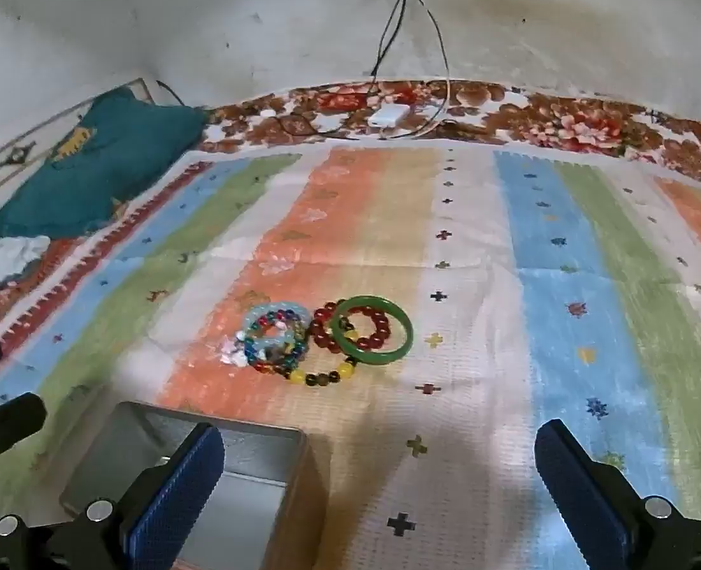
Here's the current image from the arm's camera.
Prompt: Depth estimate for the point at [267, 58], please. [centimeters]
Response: Roughly 104.1 cm from the viewpoint.

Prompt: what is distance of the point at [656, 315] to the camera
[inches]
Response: Maybe 12.3 in.

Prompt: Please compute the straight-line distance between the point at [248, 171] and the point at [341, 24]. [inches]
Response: ~22.2 in

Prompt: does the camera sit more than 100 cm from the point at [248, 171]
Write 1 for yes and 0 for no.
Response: 0

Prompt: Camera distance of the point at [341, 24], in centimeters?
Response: I'd say 92.8 cm.

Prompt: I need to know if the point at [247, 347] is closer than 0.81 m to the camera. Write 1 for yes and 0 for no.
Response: 1

